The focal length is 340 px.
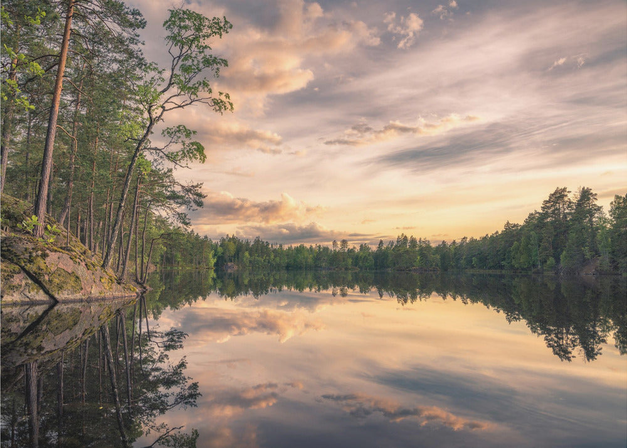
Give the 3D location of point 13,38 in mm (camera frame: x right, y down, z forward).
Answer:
(-16354, -10099, 18766)

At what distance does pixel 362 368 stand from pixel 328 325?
22.3ft

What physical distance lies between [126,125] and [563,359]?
26.0m

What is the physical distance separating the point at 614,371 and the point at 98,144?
3477cm

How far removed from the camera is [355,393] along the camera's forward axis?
7566mm

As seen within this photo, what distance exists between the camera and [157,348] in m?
11.7

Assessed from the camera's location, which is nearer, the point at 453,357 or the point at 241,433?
the point at 241,433

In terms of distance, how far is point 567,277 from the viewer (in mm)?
69562

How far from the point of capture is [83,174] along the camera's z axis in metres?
27.8

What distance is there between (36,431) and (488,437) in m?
7.17

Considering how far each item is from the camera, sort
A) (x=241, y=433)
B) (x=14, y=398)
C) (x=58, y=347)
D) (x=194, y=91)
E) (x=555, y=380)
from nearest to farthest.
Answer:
(x=241, y=433), (x=14, y=398), (x=555, y=380), (x=58, y=347), (x=194, y=91)

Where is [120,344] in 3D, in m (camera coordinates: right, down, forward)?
(-6.62, 4.13, 11.79)

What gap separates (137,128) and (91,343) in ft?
55.6

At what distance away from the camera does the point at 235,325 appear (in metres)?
16.0

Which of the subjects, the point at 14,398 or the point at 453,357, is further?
the point at 453,357

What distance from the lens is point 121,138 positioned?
27250mm

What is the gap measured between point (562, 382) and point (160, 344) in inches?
481

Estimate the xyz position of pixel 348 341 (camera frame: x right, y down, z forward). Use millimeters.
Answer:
(1297, 4357, 12828)

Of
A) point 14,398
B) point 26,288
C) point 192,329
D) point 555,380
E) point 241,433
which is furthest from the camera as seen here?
point 26,288

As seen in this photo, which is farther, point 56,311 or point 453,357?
point 56,311

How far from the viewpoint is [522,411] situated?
6605mm

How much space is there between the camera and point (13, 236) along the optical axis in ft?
62.4

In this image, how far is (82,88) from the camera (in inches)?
980
